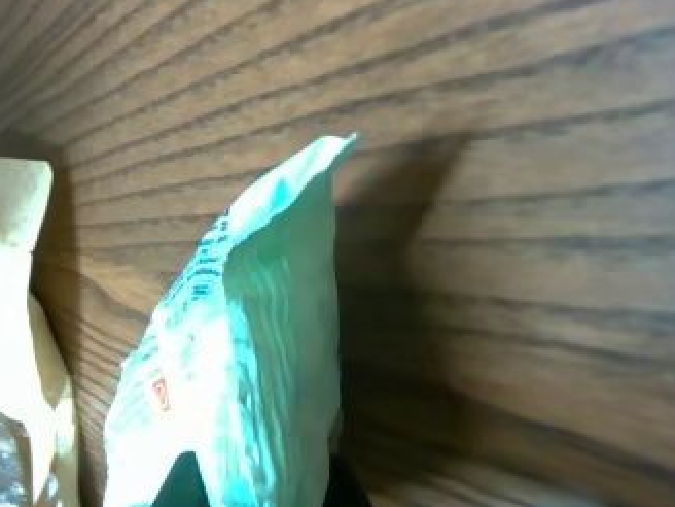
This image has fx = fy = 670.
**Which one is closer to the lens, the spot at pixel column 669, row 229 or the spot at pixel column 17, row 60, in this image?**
the spot at pixel column 669, row 229

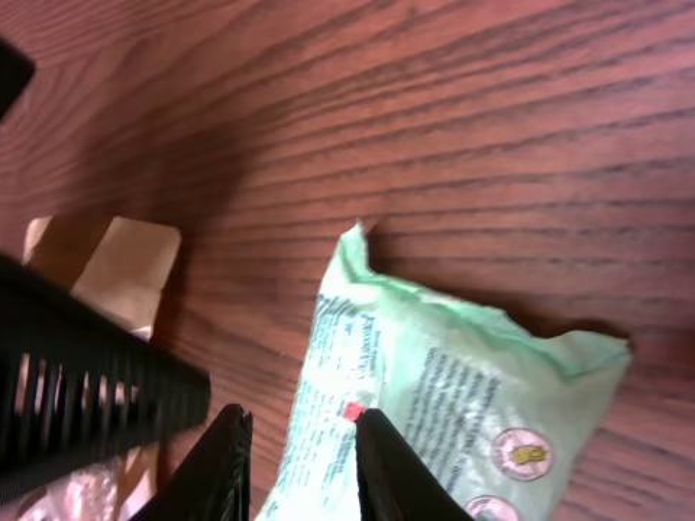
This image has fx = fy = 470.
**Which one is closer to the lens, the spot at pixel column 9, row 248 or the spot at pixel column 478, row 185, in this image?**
the spot at pixel column 478, row 185

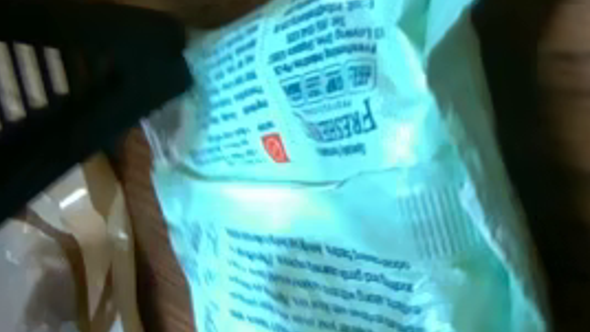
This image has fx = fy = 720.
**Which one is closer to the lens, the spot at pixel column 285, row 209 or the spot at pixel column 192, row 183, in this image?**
the spot at pixel column 285, row 209

